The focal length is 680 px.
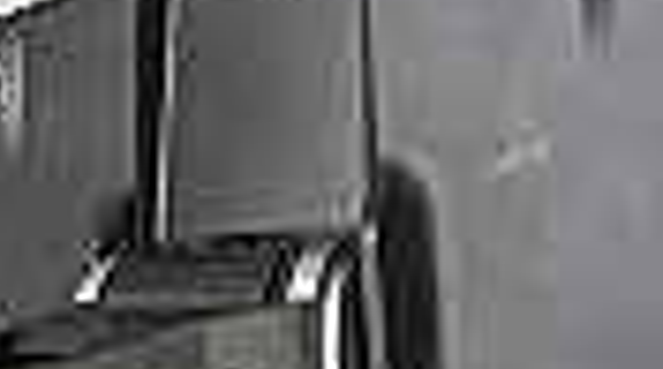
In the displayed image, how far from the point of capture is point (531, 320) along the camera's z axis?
1.312 feet

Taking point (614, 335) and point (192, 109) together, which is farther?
point (192, 109)

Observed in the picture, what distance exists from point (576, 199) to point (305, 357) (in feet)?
0.588

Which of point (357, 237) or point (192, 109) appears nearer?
point (357, 237)

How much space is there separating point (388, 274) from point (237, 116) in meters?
0.188

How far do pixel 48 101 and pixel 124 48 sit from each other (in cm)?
8.5

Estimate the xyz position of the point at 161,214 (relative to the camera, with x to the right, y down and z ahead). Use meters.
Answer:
(-0.135, 0.024, 0.530)

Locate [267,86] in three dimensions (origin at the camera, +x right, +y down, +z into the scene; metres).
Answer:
(-0.050, -0.075, 0.526)

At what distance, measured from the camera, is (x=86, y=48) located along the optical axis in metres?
0.554

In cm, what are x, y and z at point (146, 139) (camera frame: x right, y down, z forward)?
(-14.7, -3.7, 53.2)

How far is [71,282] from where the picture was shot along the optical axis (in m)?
0.521

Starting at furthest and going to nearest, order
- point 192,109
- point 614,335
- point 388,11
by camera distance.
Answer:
1. point 192,109
2. point 388,11
3. point 614,335

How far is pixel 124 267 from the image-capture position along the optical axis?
0.417 meters

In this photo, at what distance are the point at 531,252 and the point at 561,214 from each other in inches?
1.05

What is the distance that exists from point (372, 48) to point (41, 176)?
297 mm

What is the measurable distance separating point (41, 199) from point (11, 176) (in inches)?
1.68

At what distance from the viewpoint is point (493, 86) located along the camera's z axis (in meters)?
0.429

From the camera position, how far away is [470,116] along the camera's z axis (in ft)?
1.410

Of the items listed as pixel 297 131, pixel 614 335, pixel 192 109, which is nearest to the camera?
pixel 614 335

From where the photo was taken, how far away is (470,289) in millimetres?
409

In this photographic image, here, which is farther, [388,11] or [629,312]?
[388,11]

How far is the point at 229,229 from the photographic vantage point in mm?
509

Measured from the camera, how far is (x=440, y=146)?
0.432m
